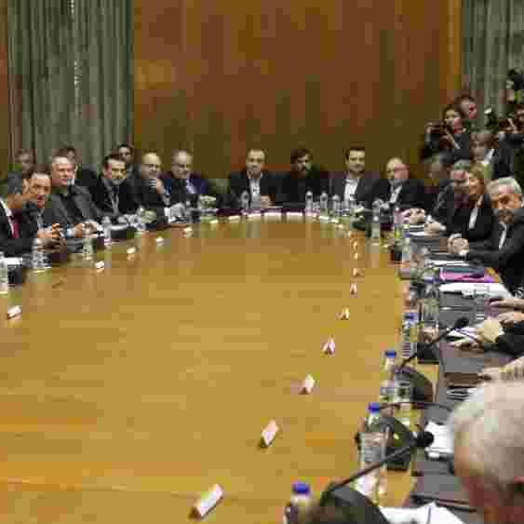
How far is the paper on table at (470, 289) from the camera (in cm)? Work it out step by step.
Edges: (438, 290), (507, 290)
True span parallel to the image plane ≈ 32.3 cm
Span in pixels = 507 - 438 = 69 px
Focal length ≈ 1010 px
Depth = focal length · true span / span in pixels = 1010 · 32.3 / 69 = 472.8 cm
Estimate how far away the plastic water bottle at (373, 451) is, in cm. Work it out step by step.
Edges: (375, 401), (367, 496)
True span parallel to the image plane ≈ 22.3 cm
Span in pixels = √((375 - 367)² + (496 - 401)²) = 95 px
Depth = focal length · true span / span in pixels = 1010 · 22.3 / 95 = 237.1 cm
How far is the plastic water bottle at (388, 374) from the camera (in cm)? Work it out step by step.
Edges: (388, 349), (388, 407)
True span parallel to the image plane ≈ 16.4 cm
Span in pixels = 407 - 349 = 58 px
Depth = focal length · true span / span in pixels = 1010 · 16.4 / 58 = 285.6 cm
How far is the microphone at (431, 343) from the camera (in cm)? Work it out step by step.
Edges: (394, 368), (465, 317)
True span parallel to the image plane ≈ 25.3 cm
Span in pixels = √((465 - 394)² + (368 - 317)²) = 87 px
Depth = focal length · true span / span in pixels = 1010 · 25.3 / 87 = 293.7 cm
